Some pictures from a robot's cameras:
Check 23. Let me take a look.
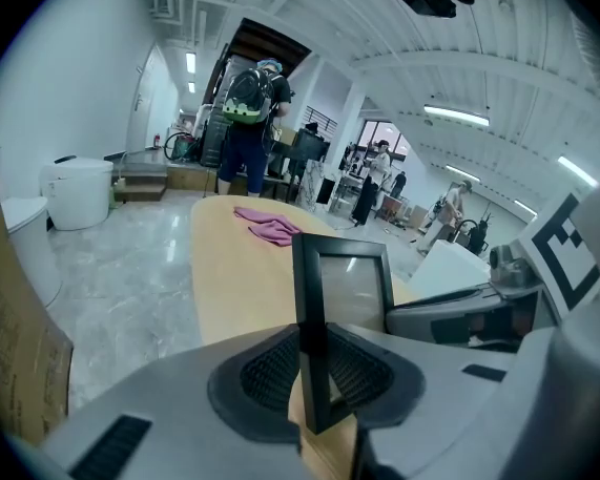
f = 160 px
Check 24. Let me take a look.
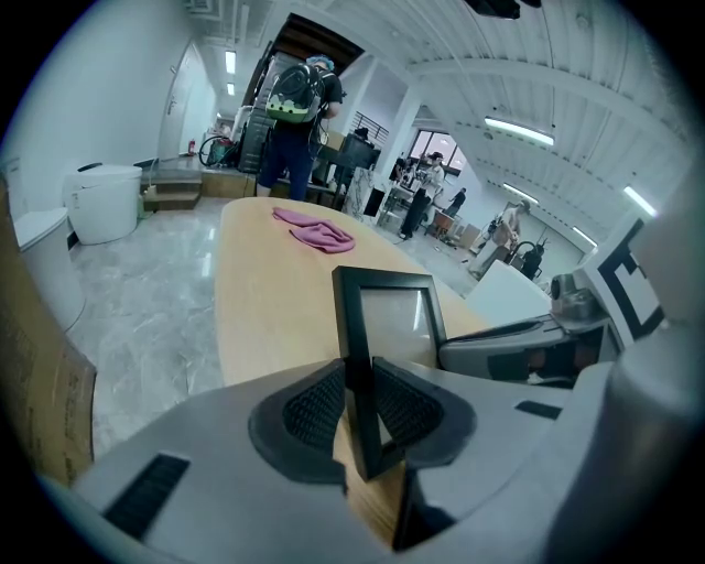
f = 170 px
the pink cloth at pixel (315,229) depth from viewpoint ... 0.4 m.
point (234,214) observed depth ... 0.3 m.
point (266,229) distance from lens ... 0.3 m.
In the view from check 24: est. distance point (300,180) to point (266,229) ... 1.1 m.
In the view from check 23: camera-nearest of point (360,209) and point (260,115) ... Point (260,115).
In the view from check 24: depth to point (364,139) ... 2.2 m.
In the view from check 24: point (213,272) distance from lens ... 0.7 m.
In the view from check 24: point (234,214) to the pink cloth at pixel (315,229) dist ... 0.2 m.
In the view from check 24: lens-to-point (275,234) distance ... 0.3 m.
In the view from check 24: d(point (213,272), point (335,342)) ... 0.9 m.
